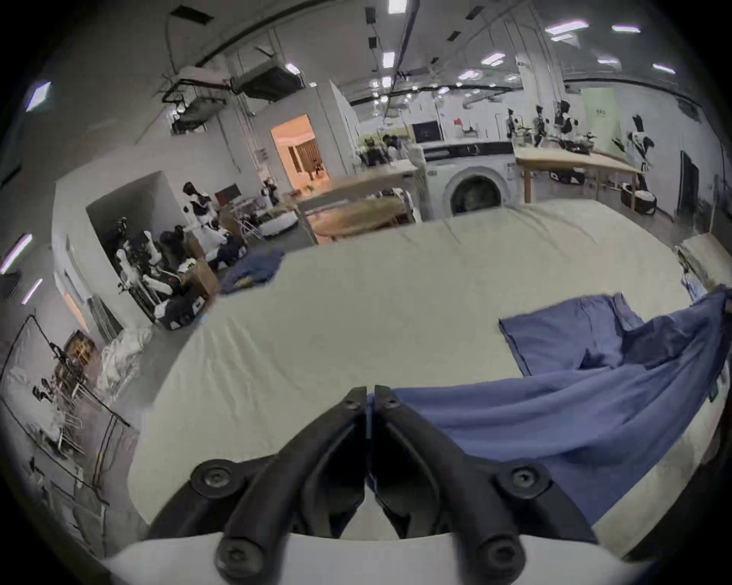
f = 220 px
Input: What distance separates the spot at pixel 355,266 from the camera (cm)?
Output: 69.4
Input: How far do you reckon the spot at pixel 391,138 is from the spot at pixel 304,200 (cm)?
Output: 463.0
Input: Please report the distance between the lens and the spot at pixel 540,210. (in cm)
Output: 68.1
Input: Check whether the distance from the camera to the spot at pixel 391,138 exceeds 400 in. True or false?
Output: false
